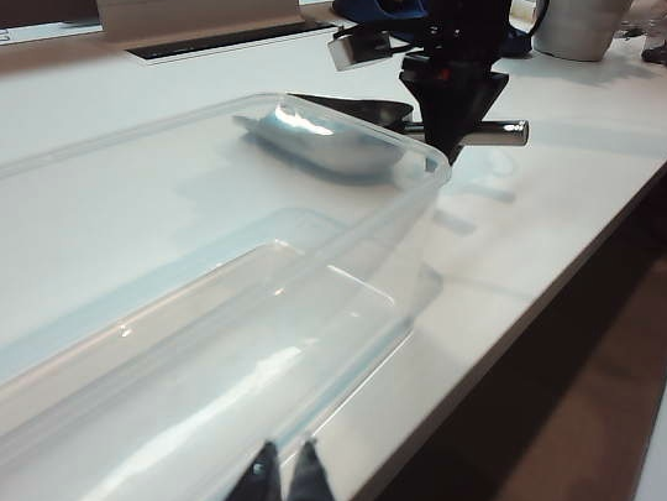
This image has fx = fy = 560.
Length of the straight line joining the white table at (532, 225) and the spot at pixel (294, 191)? Tell me briefly. (Use 'n/a' if it's out of view.)
Somewhere around 0.195 meters.
Please tell me the depth of the metal ice scoop as seen from the camera. Tell me briefly. (Use 'n/a' if it's out of view.)
About 0.342 meters from the camera.
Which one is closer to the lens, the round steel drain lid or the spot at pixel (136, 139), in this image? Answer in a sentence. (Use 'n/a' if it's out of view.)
n/a
What's the distance to the white plant pot from the camera position? Tell me briefly. (Use 'n/a' if it's out of view.)
About 0.813 meters.
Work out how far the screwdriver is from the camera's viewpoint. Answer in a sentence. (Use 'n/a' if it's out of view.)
n/a
